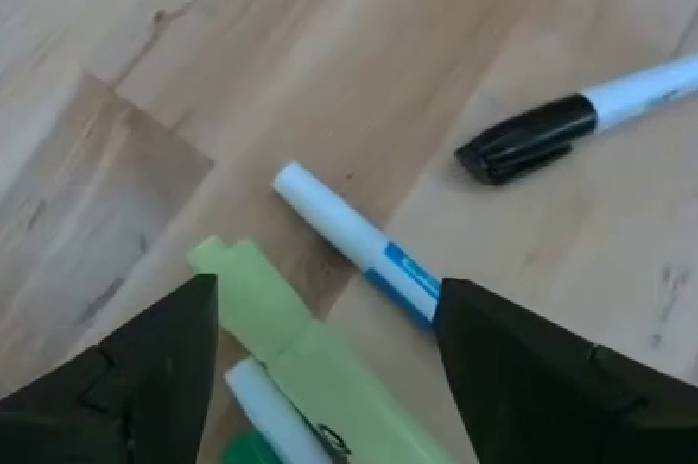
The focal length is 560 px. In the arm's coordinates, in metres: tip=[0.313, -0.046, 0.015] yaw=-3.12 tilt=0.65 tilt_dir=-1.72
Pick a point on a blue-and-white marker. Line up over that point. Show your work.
Blue-and-white marker: pixel (361, 242)
Going straight down, the gripper lands at: (313, 312)
Gap right in the picture ≈ 0.011 m
Gap up in the picture ≈ 0.016 m
Picture right, in the arm's axes = (cos(yaw), sin(yaw)) = (cos(-3.12), sin(-3.12)) = (-1.000, -0.022)
Picture up, in the arm's axes = (-sin(yaw), cos(yaw)) = (0.022, -1.000)
Move = gap right × picture right + gap up × picture up = 0.011 × (-1.000, -0.022) + 0.016 × (0.022, -1.000) = (-0.011, -0.016) m
Target = tip + move = (0.313, -0.046) + (-0.011, -0.016) = (0.302, -0.062) m
Length of the move = √((-0.011)² + (-0.016)²) = 0.019 m
Already lined up (within 0.02 m)? 0.019 < 0.02, so yes
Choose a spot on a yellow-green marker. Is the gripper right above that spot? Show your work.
Yellow-green marker: pixel (318, 390)
Going straight down, the gripper lands at: (313, 312)
Gap right in the picture ≈ 0.001 m
Gap up in the picture ≈ -0.017 m
Picture right, in the arm's axes = (cos(yaw), sin(yaw)) = (cos(-3.12), sin(-3.12)) = (-1.000, -0.022)
Picture up, in the arm's axes = (-sin(yaw), cos(yaw)) = (0.022, -1.000)
Move = gap right × picture right + gap up × picture up = 0.001 × (-1.000, -0.022) + (-0.017) × (0.022, -1.000) = (-0.001, 0.017) m
Target = tip + move = (0.313, -0.046) + (-0.001, 0.017) = (0.312, -0.029) m
Length of the move = √((-0.001)² + 0.017²) = 0.017 m
Lined up (within 0.02 m)? 0.017 < 0.02, so yes
